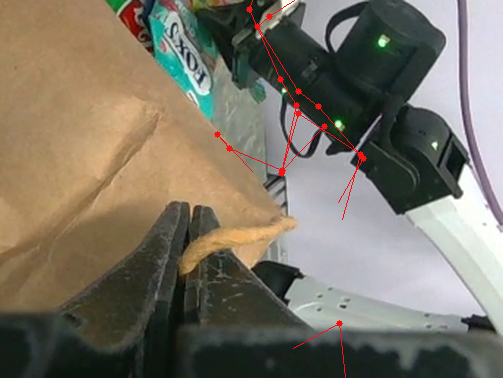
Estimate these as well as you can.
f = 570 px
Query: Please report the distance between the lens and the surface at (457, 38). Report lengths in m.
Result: 0.773m from the camera.
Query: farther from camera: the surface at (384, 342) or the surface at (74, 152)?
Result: The surface at (74, 152) is farther.
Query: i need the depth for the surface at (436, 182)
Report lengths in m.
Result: Roughly 0.486m from the viewpoint.
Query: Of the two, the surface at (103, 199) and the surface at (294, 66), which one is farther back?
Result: The farther one is the surface at (294, 66).
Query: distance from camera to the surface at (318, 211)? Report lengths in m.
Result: 0.986m from the camera.
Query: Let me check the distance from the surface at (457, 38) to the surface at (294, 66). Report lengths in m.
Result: Approximately 0.379m.
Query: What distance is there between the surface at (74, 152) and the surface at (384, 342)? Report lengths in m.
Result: The distance is about 0.126m.
